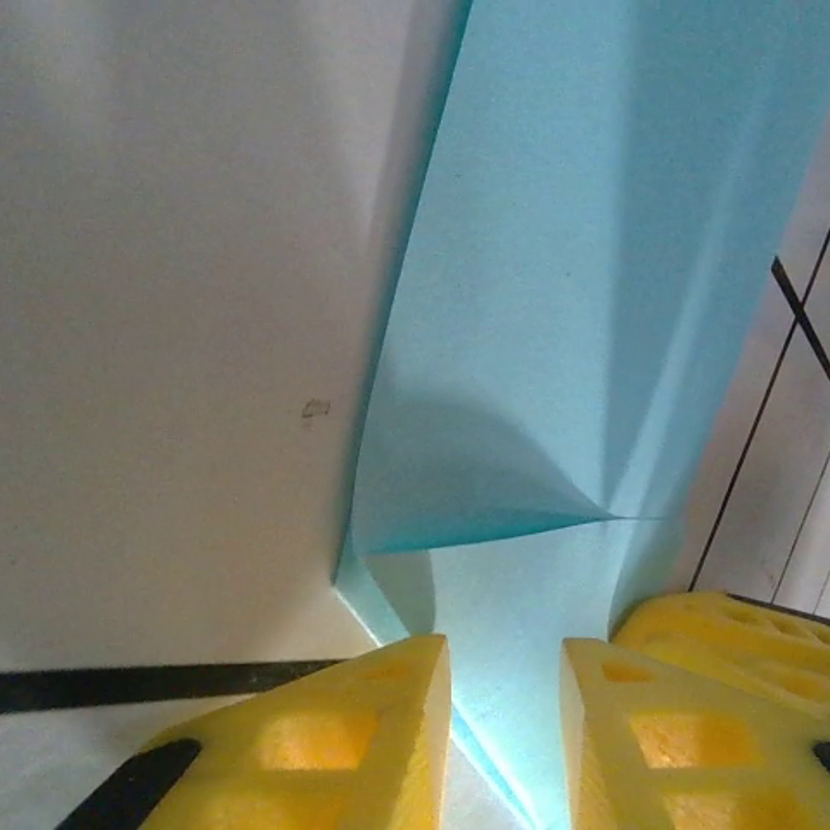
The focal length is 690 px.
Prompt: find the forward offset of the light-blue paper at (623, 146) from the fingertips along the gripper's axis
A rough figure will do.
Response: 4 cm

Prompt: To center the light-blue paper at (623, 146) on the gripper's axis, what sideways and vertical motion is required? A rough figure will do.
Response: 2 cm right / 6 cm up

